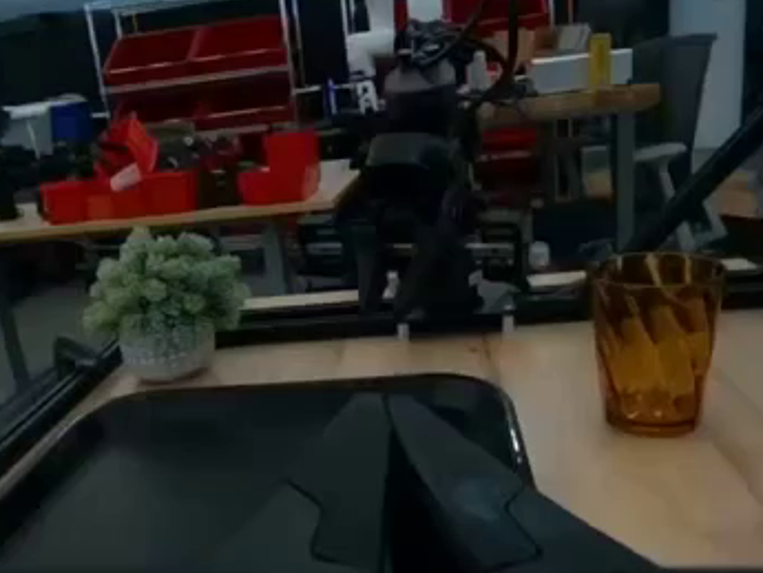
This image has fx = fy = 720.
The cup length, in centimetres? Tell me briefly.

The actual length of the cup is close to 12.8 cm.

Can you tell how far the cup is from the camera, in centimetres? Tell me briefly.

Seen from the camera, the cup lies at a depth of 46.1 cm.

